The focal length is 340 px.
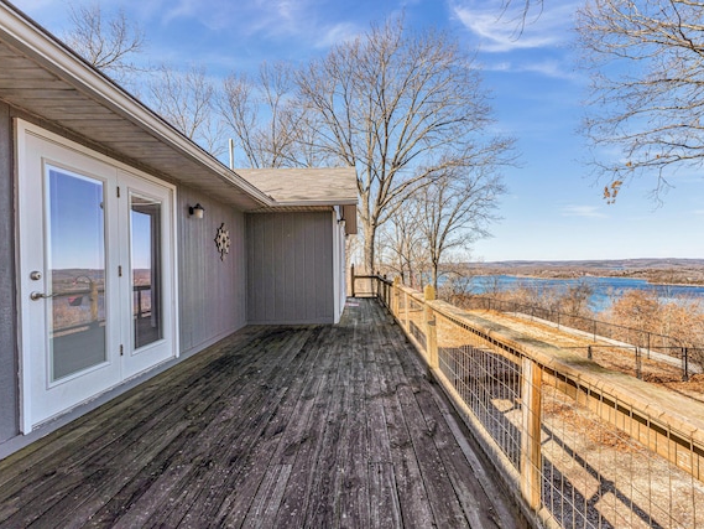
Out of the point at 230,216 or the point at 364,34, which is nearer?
the point at 230,216

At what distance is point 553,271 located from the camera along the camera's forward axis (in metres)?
21.5

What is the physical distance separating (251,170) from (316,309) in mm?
3976

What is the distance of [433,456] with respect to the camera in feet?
6.82

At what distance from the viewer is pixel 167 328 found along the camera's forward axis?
404 centimetres

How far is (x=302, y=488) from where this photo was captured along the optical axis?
183 centimetres

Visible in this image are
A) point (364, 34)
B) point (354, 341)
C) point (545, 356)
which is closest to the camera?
point (545, 356)

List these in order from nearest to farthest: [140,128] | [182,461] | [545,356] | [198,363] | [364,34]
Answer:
[545,356] → [182,461] → [140,128] → [198,363] → [364,34]

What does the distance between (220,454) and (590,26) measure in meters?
8.13

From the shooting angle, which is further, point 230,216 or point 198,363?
point 230,216

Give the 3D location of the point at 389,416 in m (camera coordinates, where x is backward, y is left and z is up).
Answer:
(-2.62, -0.29, -1.17)

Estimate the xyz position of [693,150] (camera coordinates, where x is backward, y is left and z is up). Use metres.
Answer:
(-6.41, -6.58, 2.19)

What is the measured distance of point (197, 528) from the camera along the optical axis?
1.58 m

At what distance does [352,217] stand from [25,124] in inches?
307

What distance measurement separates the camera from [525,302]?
17.8m

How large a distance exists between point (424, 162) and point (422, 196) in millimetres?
2234

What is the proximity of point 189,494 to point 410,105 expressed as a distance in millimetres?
15918

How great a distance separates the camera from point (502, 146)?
14510mm

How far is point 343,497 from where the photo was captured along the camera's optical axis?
176cm

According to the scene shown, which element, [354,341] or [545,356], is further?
[354,341]

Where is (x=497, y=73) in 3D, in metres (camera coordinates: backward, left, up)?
(-12.65, -5.48, 7.11)

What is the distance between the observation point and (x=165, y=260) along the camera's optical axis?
13.2 ft

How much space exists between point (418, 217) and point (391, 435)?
56.2 ft
